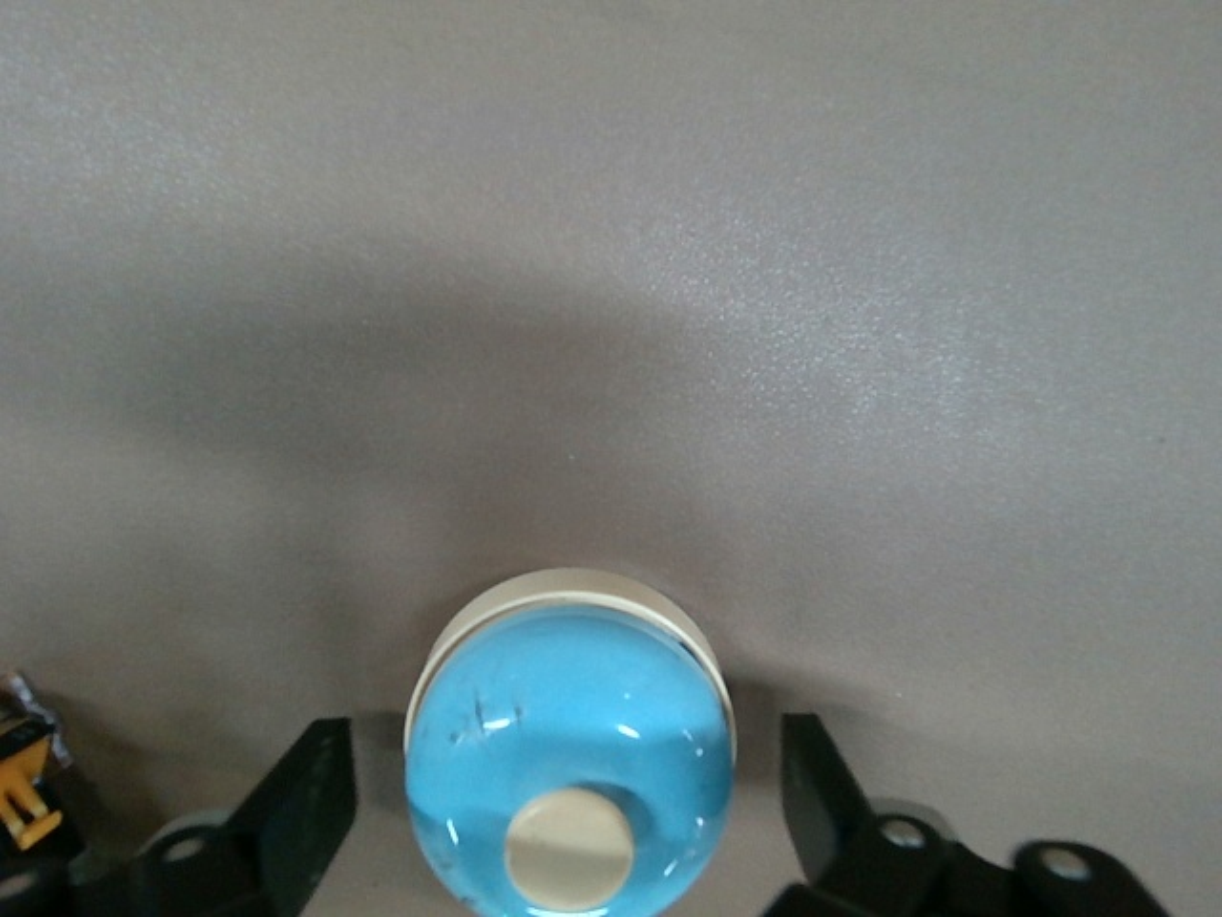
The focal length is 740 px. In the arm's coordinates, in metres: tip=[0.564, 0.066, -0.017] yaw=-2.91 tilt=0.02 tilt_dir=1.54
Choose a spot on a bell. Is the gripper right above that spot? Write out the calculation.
Bell: at (569, 765)
Going straight down, the gripper lands at: (566, 730)
Gap right in the picture ≈ 0.003 m
Gap up in the picture ≈ 0.019 m (as if seen from straight overhead; perspective puts the point's pixel below the landing spot)
Picture right, in the arm's axes = (cos(yaw), sin(yaw)) = (cos(-2.91), sin(-2.91)) = (-0.973, -0.230)
Picture up, in the arm's axes = (-sin(yaw), cos(yaw)) = (0.230, -0.973)
Move = gap right × picture right + gap up × picture up = 0.003 × (-0.973, -0.230) + 0.019 × (0.230, -0.973) = (0.001, -0.019) m
New position = tip + move = (0.564, 0.066) + (0.001, -0.019) = (0.565, 0.047) m
Distance to move = √(0.001² + (-0.019)²) = 0.019 m
Lined up (within 0.02 m)? 0.019 < 0.02, so yes
